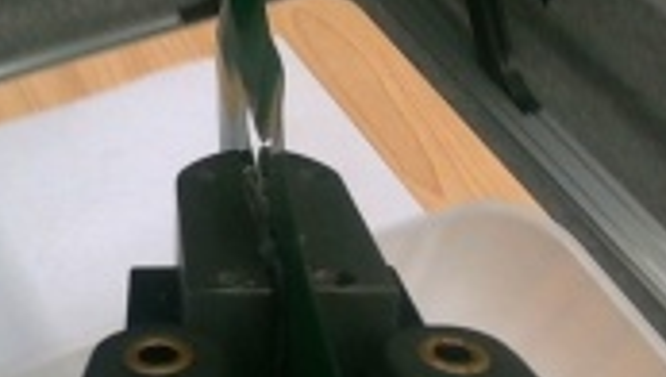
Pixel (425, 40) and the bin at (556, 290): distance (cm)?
Straight line: 118.8 centimeters.
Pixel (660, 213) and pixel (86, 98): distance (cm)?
Straight line: 105.4 centimeters.
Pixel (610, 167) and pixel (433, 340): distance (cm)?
Straight line: 129.2 centimeters.
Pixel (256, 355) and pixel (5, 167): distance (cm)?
Straight line: 29.8 centimeters.
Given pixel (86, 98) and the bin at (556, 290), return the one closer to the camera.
Pretty sure it's the bin at (556, 290).
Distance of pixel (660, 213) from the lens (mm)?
Around 1271 millimeters.
